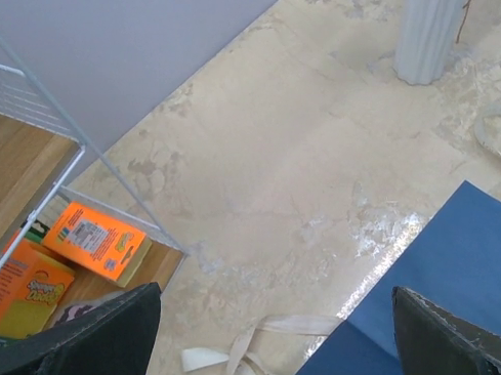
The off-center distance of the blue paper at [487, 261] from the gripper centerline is 25.7 cm right.
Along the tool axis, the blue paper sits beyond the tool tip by 22.9 cm.
